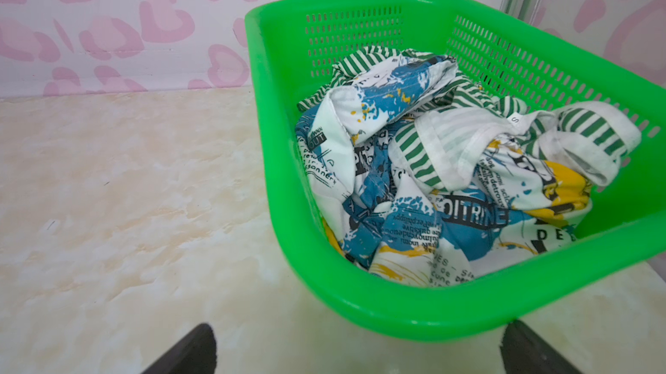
Say how far the tool tip is from the green-and-white striped garment at (438, 144). Report lengths in centimetres. -> 14.4cm
Please say whether the basket at (393, 313) lies to the right of the robot's hand. Return a boolean. -> true
image from the wrist: is it up or down to get on the basket at (393, 313) -> up
